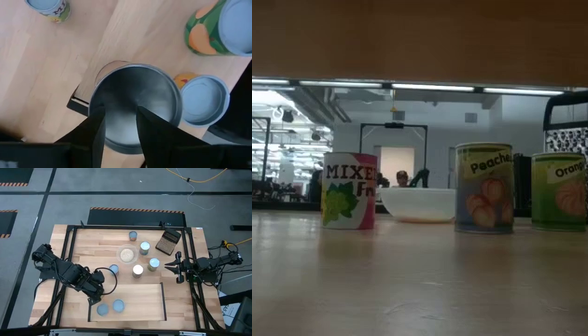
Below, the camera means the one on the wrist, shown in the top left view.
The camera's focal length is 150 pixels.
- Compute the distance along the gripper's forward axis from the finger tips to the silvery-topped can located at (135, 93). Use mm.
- roughly 14 millimetres
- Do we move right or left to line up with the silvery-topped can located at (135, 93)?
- right
